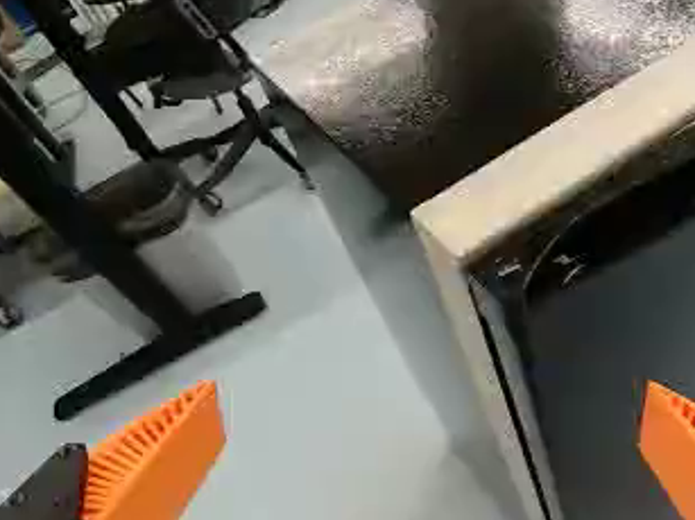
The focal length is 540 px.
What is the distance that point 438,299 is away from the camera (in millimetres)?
346

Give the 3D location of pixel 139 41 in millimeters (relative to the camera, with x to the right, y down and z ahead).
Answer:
(-549, -590, 1587)

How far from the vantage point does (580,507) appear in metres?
0.402

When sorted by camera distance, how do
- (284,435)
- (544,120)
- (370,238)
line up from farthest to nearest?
(284,435)
(370,238)
(544,120)

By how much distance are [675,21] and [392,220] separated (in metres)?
0.227

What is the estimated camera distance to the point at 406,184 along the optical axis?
315 millimetres

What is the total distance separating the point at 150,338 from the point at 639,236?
4.725 feet

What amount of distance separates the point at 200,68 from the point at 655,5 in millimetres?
1436

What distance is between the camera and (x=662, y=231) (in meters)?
0.244

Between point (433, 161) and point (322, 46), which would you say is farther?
point (322, 46)

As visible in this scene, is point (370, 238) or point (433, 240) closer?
point (433, 240)

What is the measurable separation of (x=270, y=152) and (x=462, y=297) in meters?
1.879

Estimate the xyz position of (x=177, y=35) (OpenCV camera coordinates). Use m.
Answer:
(-0.438, -0.598, 1.546)

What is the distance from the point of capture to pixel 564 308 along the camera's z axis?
0.806ft

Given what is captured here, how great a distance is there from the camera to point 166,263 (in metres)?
1.376

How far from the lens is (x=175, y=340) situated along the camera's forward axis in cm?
144.5

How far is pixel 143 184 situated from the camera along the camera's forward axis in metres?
1.402

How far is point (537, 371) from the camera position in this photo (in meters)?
0.270

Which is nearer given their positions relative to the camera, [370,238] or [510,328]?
[510,328]

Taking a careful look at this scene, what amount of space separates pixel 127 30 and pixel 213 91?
288mm

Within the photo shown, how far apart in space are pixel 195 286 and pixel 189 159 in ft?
3.223

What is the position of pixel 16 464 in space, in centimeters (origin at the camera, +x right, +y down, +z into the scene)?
(-77.9, 49.3, 142.1)

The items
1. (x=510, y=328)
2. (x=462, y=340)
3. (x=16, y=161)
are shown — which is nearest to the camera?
(x=510, y=328)
